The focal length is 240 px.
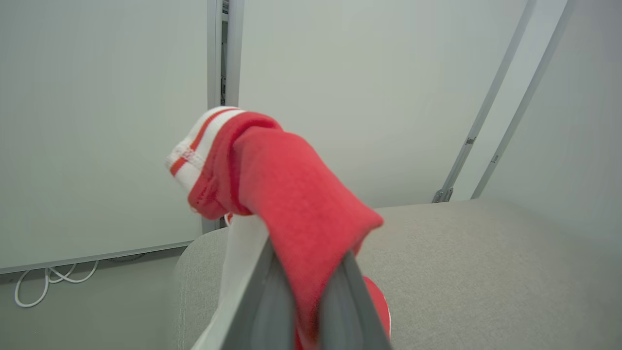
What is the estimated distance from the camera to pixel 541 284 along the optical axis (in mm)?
462

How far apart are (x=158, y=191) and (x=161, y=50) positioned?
373 millimetres

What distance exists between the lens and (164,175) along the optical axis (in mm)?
650

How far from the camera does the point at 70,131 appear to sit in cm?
51.7

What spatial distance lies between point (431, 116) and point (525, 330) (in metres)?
0.733

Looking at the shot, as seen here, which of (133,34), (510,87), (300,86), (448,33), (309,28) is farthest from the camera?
(510,87)

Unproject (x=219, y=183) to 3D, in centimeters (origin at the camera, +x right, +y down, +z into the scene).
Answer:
(-3.7, 0.4, 9.8)

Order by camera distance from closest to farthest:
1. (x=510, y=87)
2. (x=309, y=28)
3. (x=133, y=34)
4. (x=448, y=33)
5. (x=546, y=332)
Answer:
(x=546, y=332)
(x=133, y=34)
(x=309, y=28)
(x=448, y=33)
(x=510, y=87)

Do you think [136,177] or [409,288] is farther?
[136,177]

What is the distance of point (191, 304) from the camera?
0.351 m

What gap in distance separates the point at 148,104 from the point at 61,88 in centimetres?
16.5

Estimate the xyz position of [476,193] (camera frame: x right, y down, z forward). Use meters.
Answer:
(0.795, 0.091, 1.101)

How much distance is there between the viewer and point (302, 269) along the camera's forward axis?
2.57 inches

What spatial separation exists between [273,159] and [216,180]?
3.1 cm

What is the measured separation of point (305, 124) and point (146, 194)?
1.644ft

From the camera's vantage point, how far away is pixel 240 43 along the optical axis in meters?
0.574

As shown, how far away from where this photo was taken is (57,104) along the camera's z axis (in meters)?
0.483

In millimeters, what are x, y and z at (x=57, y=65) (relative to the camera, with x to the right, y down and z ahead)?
(-514, -223, 454)

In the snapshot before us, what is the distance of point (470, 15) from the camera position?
74.4 centimetres

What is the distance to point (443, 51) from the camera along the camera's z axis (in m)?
0.778

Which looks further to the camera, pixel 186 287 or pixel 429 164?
pixel 429 164

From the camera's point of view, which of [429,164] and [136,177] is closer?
[136,177]

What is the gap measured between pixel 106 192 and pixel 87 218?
0.320 ft
